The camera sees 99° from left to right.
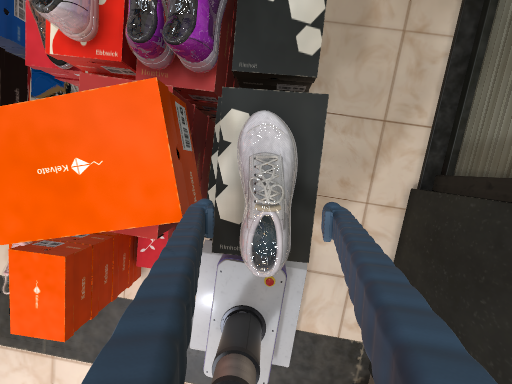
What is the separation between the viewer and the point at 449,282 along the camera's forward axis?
2.559ft

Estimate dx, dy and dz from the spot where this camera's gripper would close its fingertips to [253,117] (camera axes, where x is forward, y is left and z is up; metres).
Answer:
(0.103, 0.021, 0.172)

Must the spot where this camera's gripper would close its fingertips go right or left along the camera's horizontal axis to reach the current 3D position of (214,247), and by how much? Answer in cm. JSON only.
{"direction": "left", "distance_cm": 10.8}

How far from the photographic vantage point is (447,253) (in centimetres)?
80.7

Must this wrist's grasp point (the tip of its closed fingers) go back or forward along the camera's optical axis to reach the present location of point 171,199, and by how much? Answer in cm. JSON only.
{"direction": "forward", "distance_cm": 4.1}

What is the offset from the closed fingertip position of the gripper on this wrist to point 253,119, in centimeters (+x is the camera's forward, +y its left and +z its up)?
(10.2, 2.1, 16.8)

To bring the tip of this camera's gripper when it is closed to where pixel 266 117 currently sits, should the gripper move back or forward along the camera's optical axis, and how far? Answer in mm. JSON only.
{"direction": "forward", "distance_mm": 99}

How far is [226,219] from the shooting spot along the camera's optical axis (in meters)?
0.478

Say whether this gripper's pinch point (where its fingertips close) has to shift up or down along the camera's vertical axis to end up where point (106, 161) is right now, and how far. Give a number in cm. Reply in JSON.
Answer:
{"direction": "up", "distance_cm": 8.3}

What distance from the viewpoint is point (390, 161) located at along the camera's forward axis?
1063 mm

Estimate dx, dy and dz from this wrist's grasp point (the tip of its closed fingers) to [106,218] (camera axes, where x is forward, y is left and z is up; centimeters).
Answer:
(5.1, 25.5, -0.7)

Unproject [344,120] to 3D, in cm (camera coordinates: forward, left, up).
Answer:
(105.6, -42.5, 34.4)

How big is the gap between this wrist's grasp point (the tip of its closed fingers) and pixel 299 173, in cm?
18.9

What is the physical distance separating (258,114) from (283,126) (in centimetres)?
5.1

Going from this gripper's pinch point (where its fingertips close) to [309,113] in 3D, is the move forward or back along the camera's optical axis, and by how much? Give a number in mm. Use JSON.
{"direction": "forward", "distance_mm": 142}

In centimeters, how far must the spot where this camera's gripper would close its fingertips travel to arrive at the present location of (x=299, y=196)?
18.1

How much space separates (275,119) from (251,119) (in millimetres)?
44

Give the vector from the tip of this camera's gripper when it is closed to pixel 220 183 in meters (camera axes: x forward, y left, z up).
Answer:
(0.169, 0.092, 0.054)

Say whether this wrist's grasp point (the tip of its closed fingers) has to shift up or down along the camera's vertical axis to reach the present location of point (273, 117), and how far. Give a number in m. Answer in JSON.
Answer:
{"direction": "up", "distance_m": 0.171}
